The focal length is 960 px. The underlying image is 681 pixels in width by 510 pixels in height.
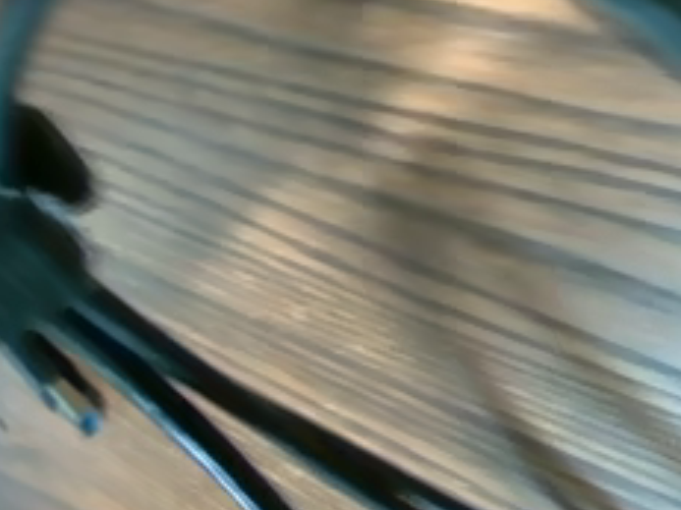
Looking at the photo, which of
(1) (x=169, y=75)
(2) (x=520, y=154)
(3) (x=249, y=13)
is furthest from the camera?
(1) (x=169, y=75)

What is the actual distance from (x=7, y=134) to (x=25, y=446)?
23.0cm

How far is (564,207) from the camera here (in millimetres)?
120

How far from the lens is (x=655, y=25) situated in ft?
0.314

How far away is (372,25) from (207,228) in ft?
0.203

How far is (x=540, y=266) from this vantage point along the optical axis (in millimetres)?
127

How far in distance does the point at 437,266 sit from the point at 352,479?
0.059 m

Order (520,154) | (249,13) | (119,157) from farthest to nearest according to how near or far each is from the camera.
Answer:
(119,157) → (249,13) → (520,154)

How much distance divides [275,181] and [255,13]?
2.8cm

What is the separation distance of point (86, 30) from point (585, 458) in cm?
11.3

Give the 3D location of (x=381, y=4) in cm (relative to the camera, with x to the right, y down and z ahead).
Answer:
(0.5, -3.3, 12.4)

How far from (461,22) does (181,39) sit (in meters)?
0.057

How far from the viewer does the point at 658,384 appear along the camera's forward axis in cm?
12.2

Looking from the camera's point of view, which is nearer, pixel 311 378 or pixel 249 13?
pixel 249 13

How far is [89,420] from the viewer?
0.248 metres

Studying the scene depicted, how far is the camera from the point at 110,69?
0.570 ft

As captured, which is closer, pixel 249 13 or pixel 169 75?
pixel 249 13

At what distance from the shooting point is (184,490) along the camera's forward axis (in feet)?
0.767

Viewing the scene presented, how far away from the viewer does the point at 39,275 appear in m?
0.091

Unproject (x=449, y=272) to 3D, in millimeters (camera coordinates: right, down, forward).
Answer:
(16, 2, 139)

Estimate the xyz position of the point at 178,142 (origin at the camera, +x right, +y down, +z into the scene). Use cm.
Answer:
(-2.9, -2.0, 16.9)

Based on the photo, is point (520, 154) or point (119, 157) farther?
point (119, 157)

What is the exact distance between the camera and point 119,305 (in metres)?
0.214
